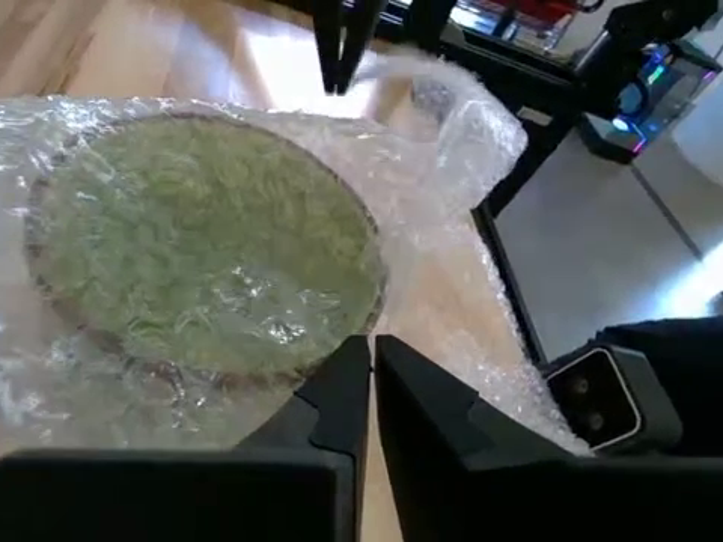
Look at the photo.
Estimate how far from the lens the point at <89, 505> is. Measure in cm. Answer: roughly 3.5 centimeters
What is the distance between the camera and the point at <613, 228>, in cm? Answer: roughly 222.3 centimeters
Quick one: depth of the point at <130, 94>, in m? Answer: roughly 0.309 meters
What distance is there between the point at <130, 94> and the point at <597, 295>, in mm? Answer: roughly 1834 millimeters
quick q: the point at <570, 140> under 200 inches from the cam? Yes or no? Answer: yes
